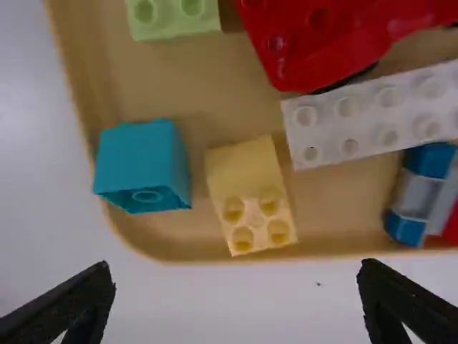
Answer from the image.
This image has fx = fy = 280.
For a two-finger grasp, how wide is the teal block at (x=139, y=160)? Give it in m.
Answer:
0.039 m
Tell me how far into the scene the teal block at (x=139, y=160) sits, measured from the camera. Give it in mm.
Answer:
115 mm
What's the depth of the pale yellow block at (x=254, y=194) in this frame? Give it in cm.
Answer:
12.0 cm
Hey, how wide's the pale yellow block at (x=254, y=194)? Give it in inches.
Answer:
1.3 in
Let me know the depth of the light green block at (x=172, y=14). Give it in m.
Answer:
0.095 m
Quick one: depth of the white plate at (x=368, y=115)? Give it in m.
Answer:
0.109 m
